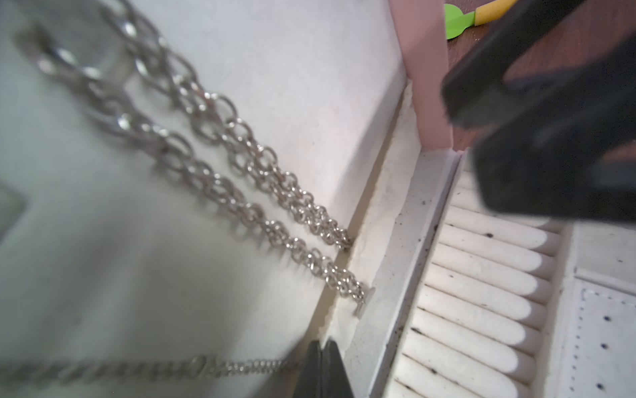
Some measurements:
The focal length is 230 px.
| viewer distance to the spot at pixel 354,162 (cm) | 10.3 |
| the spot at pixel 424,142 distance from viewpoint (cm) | 15.9 |
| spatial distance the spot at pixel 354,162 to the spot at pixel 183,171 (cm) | 7.0 |
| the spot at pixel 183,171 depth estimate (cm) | 5.2 |
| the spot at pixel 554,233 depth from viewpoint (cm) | 12.3 |
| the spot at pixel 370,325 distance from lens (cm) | 12.0 |
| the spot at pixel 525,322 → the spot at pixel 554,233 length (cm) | 4.9 |
